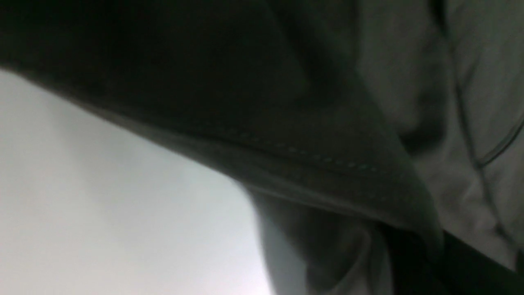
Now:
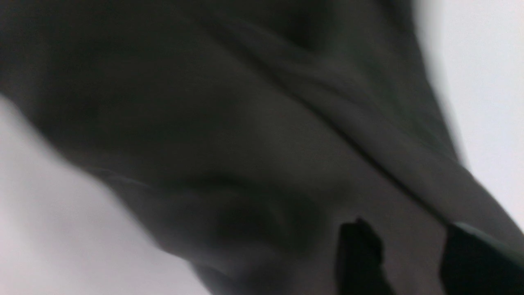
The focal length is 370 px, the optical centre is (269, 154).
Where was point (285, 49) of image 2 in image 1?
out of view
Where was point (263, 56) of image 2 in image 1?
out of view
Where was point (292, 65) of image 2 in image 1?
out of view
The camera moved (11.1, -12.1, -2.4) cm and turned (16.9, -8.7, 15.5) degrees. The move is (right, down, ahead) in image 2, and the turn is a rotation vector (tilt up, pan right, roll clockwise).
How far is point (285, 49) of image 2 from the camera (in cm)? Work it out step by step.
Same point in image 1: out of view, so can't triangulate
Depth ≈ 20.5 cm
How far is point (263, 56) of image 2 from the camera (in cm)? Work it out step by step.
Same point in image 1: out of view, so can't triangulate
Depth ≈ 20.4 cm
